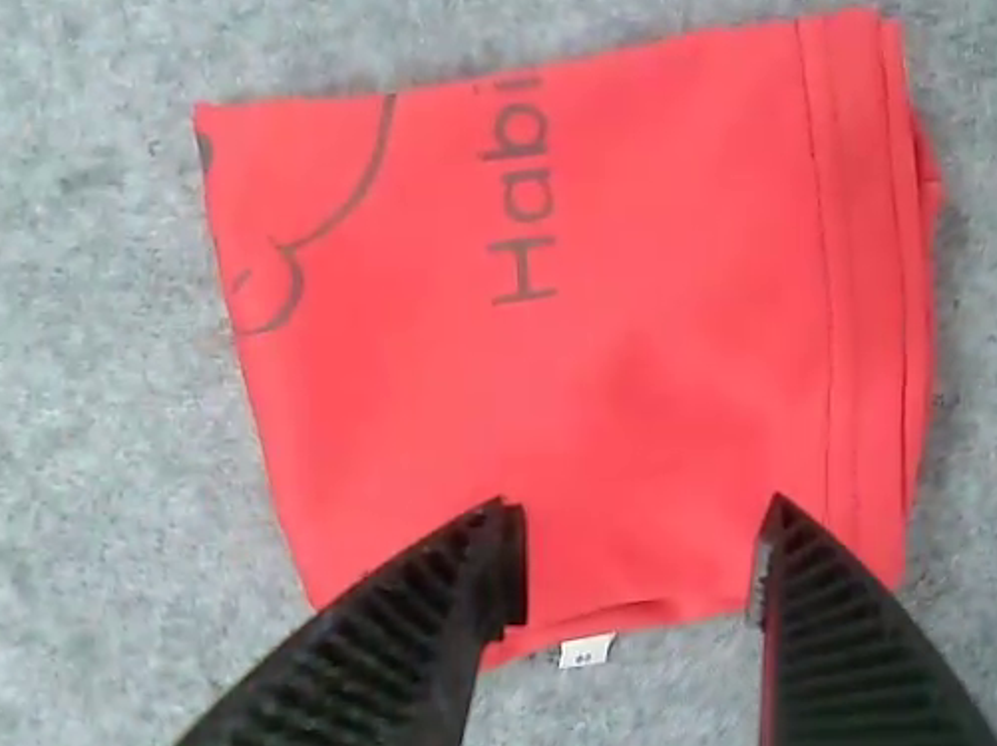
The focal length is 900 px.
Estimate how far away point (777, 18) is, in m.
0.23
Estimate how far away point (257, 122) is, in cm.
21.6
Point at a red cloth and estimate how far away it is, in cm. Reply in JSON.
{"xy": [615, 289], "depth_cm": 21.7}
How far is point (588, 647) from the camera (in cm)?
25.5
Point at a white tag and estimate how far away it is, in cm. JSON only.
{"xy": [588, 651], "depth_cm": 25.5}
